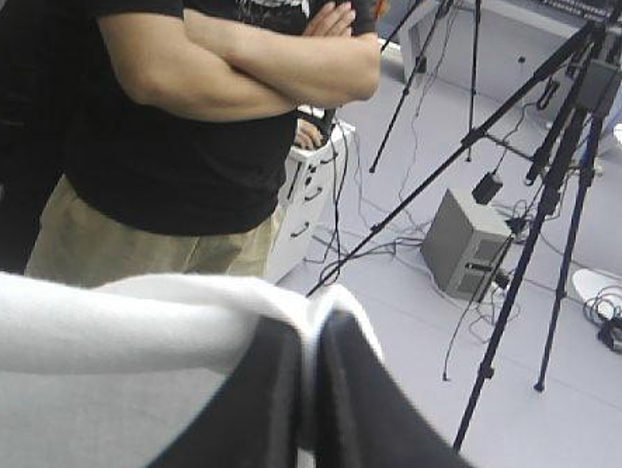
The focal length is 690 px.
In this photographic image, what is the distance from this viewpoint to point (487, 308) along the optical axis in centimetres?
281.0

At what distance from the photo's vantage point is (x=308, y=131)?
216.4cm

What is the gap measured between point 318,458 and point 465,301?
278.2 cm

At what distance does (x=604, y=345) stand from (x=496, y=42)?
102.97 inches

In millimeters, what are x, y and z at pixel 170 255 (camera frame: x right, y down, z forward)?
(-232, 34, 1147)

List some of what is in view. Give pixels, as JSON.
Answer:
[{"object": "T-shirt", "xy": [23, 336]}]

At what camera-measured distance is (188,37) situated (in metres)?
0.845

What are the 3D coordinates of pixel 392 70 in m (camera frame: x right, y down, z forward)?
(0.568, -1.135, 4.770)

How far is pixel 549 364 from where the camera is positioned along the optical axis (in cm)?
263.2

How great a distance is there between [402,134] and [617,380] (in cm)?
183.6

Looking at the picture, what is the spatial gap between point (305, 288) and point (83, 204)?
4.887 feet

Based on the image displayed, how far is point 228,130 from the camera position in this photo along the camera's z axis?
40.86 inches

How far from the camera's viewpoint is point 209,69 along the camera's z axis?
2.780 ft

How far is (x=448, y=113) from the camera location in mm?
4558

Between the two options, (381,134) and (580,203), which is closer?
(580,203)

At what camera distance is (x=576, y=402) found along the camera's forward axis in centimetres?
249.3

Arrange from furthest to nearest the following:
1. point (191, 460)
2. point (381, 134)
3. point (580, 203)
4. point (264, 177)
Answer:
point (381, 134) → point (580, 203) → point (264, 177) → point (191, 460)

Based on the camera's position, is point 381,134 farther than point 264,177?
Yes
